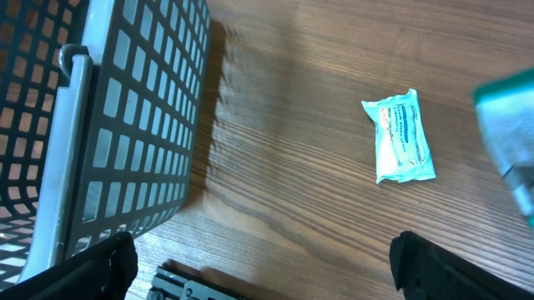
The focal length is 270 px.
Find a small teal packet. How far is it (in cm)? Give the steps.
Position in the image: (405, 165)
Endpoints: (391, 97), (406, 181)
Size in pixels = sqrt((406 - 391)**2 + (181 - 97)**2) = 85 px
Physical size ~ 11.5 cm
Depth = focal length * physical size / size in pixels = 270 * 11.5 / 85 = 36.5 cm
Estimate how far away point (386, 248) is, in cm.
37.3
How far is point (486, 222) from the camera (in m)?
0.363
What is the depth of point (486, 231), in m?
0.362
